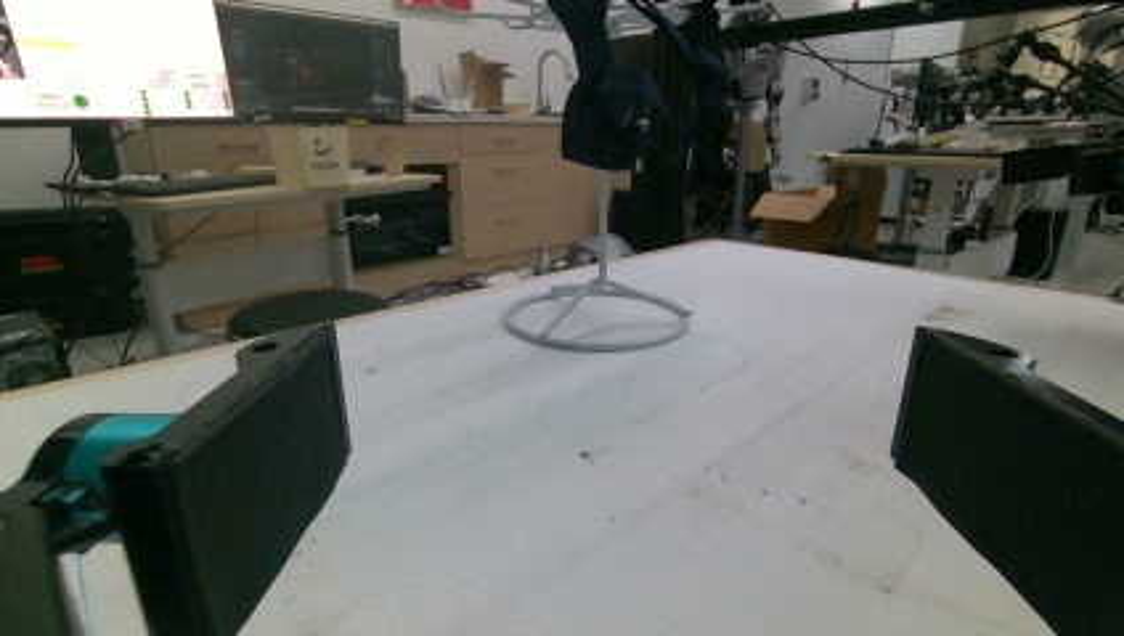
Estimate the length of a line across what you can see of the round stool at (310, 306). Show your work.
Real span ≈ 28.9 cm
Opposite edges: (227, 324), (370, 294)
Apparent span = √((370 − 227)² + (324 − 294)²) = 146 px
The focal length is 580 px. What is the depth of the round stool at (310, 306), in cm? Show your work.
Depth = focal length × real span ÷ apparent span = 580 × 28.9 ÷ 146 = 114.8 cm
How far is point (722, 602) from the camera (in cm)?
17.1
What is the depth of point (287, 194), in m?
1.37
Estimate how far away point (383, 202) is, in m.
2.65
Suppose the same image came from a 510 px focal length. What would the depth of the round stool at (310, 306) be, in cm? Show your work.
Depth = focal length × real span ÷ apparent span = 510 × 28.9 ÷ 146 = 101.0 cm
